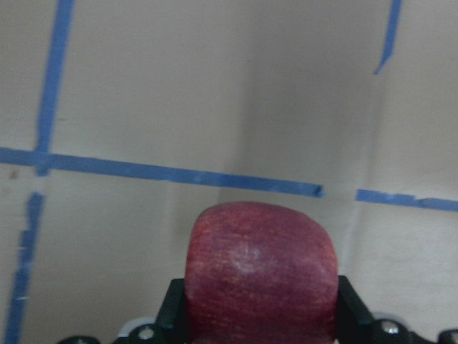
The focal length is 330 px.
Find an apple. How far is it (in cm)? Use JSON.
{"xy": [261, 279], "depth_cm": 13.2}
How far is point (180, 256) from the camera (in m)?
0.247
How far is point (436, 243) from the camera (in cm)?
29.8
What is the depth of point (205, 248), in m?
0.140
